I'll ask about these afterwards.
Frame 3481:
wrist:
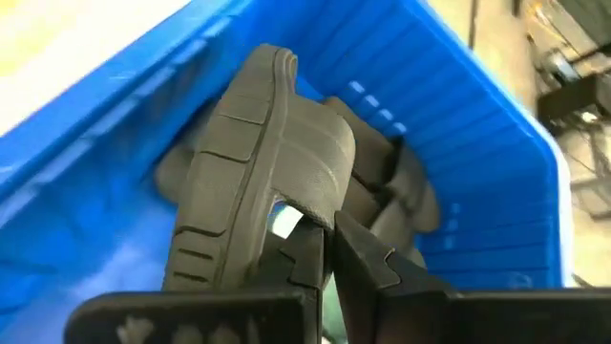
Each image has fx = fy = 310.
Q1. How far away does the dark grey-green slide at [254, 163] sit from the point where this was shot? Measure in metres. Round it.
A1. 0.09 m

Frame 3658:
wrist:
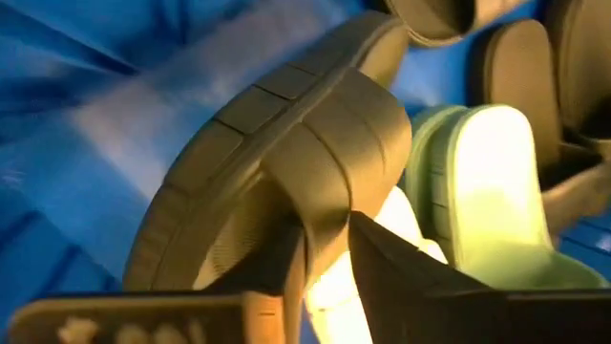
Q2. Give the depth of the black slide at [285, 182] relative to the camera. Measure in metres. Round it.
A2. 0.09 m

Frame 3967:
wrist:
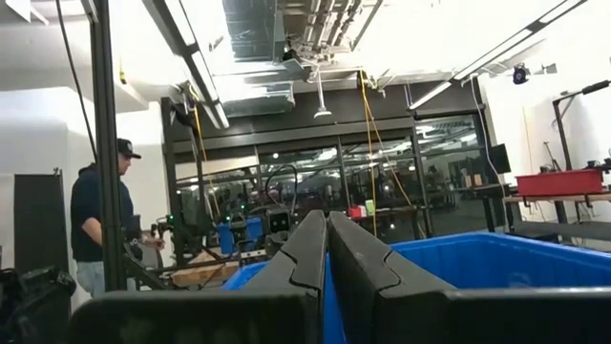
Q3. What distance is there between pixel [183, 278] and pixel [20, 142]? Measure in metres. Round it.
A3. 2.96 m

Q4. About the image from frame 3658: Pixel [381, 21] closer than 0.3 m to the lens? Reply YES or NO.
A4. YES

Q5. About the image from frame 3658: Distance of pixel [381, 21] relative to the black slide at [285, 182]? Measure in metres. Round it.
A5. 0.09 m

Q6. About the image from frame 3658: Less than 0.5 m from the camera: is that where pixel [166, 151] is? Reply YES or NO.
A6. YES

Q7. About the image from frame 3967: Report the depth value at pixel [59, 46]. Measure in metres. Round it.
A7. 2.99 m

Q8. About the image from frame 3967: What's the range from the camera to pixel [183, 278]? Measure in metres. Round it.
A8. 1.75 m

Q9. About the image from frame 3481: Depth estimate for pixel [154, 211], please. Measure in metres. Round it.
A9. 0.34 m

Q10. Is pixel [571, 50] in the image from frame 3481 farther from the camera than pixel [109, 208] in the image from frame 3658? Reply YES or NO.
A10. YES

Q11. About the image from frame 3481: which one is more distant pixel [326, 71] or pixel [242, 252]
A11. pixel [326, 71]

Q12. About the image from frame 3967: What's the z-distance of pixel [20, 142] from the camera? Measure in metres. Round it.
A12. 3.31 m

